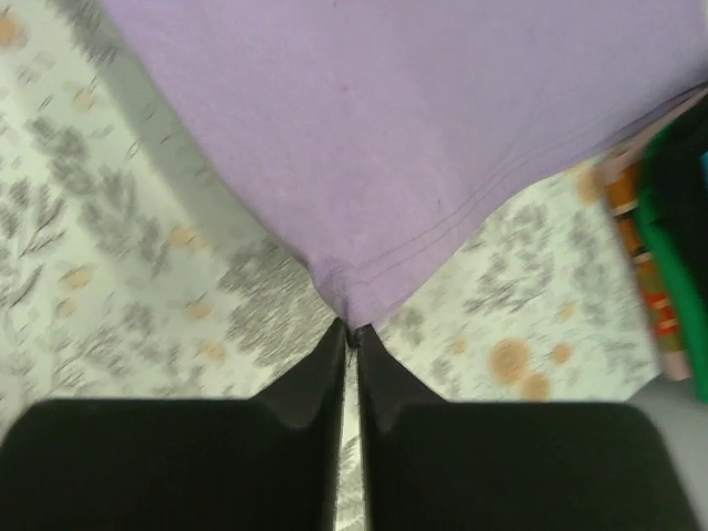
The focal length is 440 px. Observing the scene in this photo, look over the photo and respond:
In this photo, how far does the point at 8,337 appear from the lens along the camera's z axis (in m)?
0.241

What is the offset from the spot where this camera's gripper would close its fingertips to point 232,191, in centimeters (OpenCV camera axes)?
(-7.4, -6.8, 12.1)

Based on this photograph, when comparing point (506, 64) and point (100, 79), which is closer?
point (100, 79)

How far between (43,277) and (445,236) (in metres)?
0.254

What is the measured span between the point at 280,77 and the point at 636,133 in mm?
290

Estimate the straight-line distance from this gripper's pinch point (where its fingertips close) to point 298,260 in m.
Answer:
0.146

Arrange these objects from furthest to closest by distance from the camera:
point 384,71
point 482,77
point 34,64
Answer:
point 482,77 → point 384,71 → point 34,64

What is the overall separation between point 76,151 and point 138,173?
1.30 inches

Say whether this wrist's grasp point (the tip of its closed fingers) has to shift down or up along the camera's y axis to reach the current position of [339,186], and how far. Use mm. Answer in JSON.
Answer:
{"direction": "up", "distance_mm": 74}

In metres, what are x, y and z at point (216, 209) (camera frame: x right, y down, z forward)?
(-0.085, -0.038, 0.269)

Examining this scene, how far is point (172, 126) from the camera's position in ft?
0.836

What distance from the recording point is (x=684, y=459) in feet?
1.175

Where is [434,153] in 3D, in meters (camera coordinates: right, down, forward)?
(0.056, -0.082, 0.305)

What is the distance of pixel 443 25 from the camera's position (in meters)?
0.295

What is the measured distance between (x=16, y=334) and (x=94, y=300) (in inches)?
1.73

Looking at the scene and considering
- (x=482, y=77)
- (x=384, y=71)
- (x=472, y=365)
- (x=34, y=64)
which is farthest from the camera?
(x=472, y=365)

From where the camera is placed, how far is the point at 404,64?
11.45 inches

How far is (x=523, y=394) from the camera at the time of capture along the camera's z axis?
36.5 centimetres

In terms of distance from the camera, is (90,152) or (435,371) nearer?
(90,152)

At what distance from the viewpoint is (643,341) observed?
0.403m

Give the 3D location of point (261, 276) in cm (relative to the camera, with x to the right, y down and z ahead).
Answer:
(-6.0, 0.4, 28.3)

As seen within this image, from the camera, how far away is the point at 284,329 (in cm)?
29.2

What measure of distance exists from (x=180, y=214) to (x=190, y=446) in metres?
0.253

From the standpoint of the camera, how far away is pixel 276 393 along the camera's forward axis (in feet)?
0.272

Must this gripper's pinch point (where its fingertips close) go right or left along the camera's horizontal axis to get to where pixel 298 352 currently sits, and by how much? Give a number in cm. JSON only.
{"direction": "left", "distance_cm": 3.7}

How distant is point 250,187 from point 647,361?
1.295 ft

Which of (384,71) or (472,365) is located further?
(472,365)
